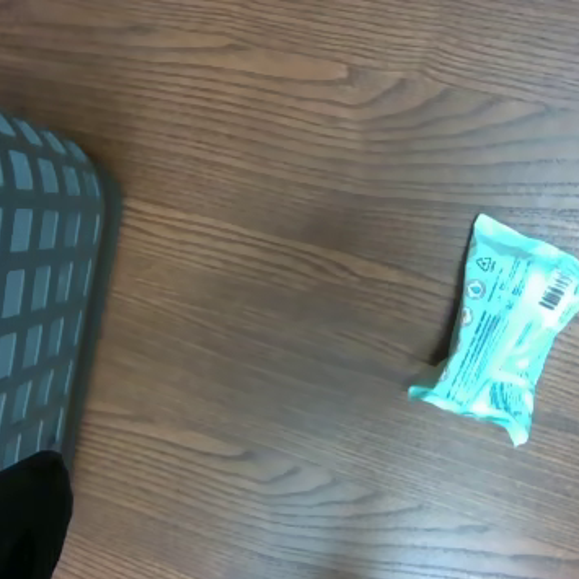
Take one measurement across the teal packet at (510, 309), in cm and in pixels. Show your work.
True size ~ 12.1 cm
Edge pixels: (462, 413), (542, 242)
Size in the image = sqrt((542 - 462)**2 + (413 - 242)**2) = 189 px
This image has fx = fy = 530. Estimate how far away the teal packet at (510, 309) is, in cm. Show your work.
Depth = focal length * true size / size in the image = 530 * 12.1 / 189 = 33.9 cm
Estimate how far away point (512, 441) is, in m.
0.36
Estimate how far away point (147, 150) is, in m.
0.39
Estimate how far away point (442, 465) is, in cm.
37.4
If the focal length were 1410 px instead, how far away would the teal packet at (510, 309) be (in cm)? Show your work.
Depth = focal length * true size / size in the image = 1410 * 12.1 / 189 = 90.3 cm
